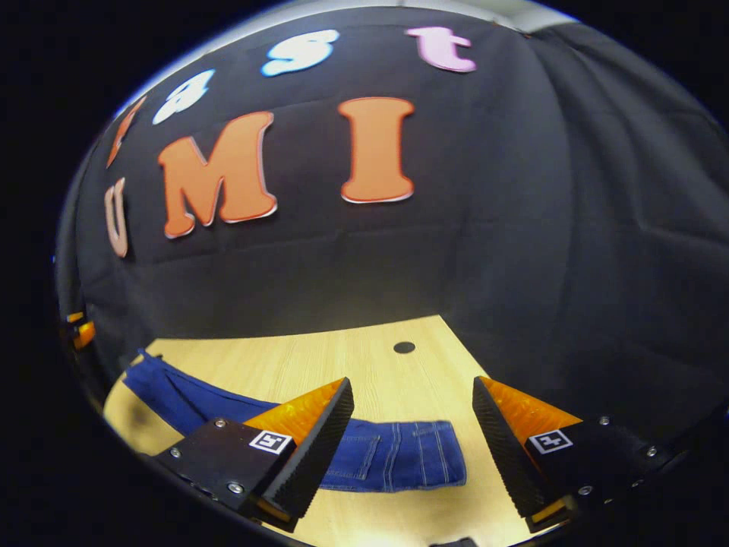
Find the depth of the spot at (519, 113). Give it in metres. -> 0.394 metres
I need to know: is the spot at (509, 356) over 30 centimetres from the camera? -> yes
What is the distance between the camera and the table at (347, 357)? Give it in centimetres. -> 52.4 centimetres
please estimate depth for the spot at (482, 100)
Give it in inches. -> 16.7 inches
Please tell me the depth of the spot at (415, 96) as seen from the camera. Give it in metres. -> 0.412 metres
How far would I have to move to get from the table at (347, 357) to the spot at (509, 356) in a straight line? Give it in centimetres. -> 44.9 centimetres
